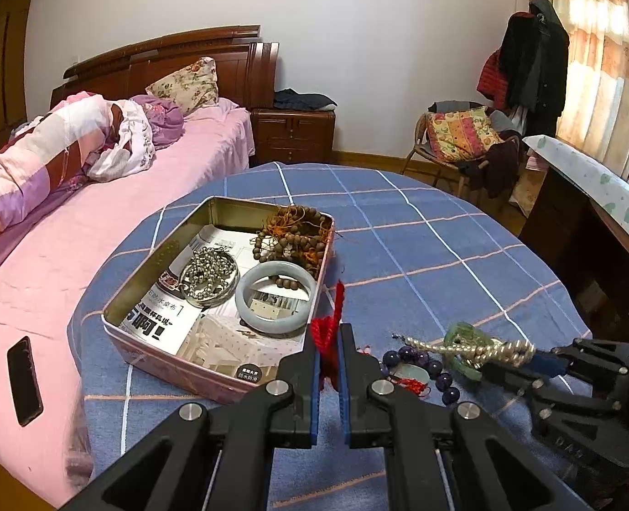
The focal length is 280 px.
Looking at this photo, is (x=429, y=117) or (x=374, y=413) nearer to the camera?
(x=374, y=413)

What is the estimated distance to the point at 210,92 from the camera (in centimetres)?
139.5

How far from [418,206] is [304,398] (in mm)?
389

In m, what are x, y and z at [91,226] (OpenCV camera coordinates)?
(-0.567, -0.077, 0.546)

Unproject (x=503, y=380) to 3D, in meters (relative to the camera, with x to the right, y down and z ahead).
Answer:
(0.125, 0.083, 0.142)

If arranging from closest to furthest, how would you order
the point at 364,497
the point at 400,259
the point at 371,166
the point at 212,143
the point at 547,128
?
the point at 364,497, the point at 400,259, the point at 212,143, the point at 547,128, the point at 371,166

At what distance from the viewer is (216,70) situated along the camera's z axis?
1.449 metres

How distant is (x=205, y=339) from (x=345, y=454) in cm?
13.5

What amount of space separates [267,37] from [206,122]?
2.855ft

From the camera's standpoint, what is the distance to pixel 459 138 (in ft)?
4.176

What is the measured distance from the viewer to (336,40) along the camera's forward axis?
157.0 cm

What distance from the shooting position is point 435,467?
4.4 cm

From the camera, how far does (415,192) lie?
0.443 m

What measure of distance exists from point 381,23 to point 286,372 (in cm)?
227.6

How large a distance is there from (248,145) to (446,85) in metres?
1.651

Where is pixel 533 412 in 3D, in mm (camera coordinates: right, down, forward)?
(121, 87, 102)

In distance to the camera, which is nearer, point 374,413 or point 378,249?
point 374,413

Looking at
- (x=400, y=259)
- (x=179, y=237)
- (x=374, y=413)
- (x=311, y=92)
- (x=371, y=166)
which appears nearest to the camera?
(x=374, y=413)

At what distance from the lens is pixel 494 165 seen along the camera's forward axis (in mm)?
1105

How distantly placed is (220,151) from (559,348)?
1.178 metres

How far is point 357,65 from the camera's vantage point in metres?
1.701

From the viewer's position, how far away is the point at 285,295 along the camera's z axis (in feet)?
0.834

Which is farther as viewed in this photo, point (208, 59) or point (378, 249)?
point (208, 59)
